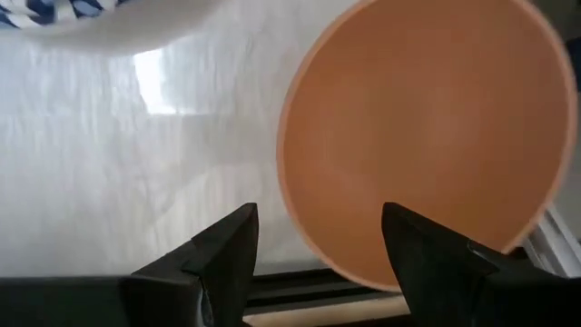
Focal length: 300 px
You point straight at the orange bowl at <427, 136> after moving 8.0 cm right and 0.6 cm up.
Looking down the gripper's axis, the fingertips are behind the orange bowl at <427, 136> by 9.8 cm.
